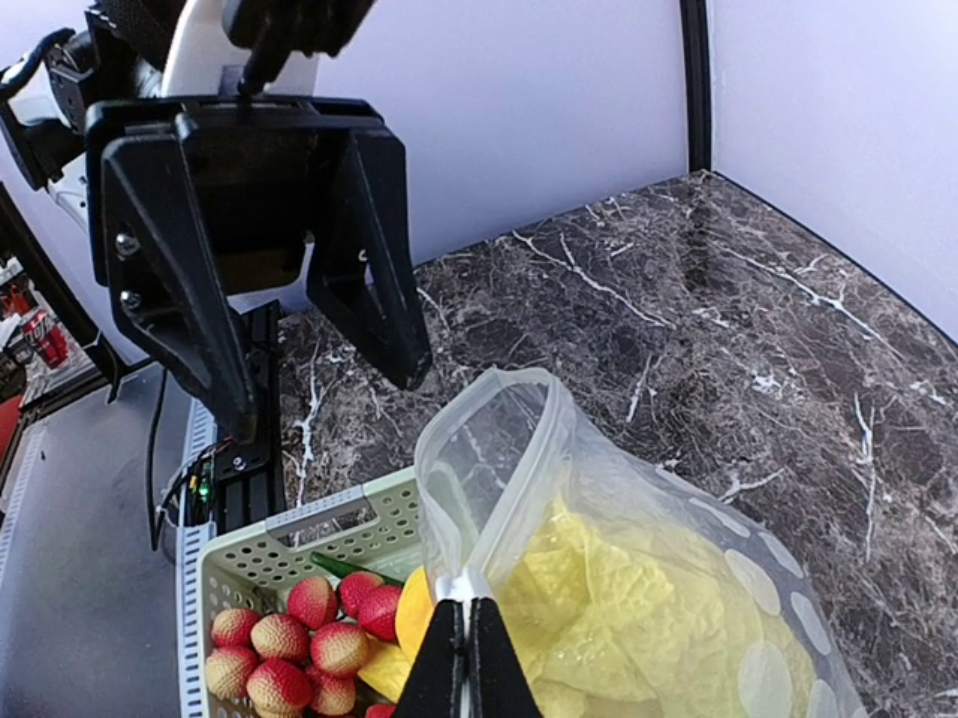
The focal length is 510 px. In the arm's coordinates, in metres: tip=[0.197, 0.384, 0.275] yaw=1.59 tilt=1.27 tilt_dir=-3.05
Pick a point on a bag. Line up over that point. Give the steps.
Bag: pixel (650, 602)
Going straight down, the gripper lands: below the picture
Gap right in the picture ≈ 0.040 m
Gap up in the picture ≈ 0.008 m
Picture right, in the arm's axes = (cos(yaw), sin(yaw)) = (cos(1.59), sin(1.59)) = (-0.019, 1.000)
Picture up, in the arm's axes = (-sin(yaw), cos(yaw)) = (-1.000, -0.019)
Move = gap right * picture right + gap up * picture up = 0.040 * (-0.019, 1.000) + 0.008 * (-1.000, -0.019) = (-0.009, 0.040) m
Target = tip + move = (0.197, 0.384) + (-0.009, 0.040) = (0.188, 0.424) m
Distance to move = sqrt((-0.009)^2 + 0.040^2) = 0.041 m
Lined up already (within 0.02 m)? 0.041 >= 0.02, so no
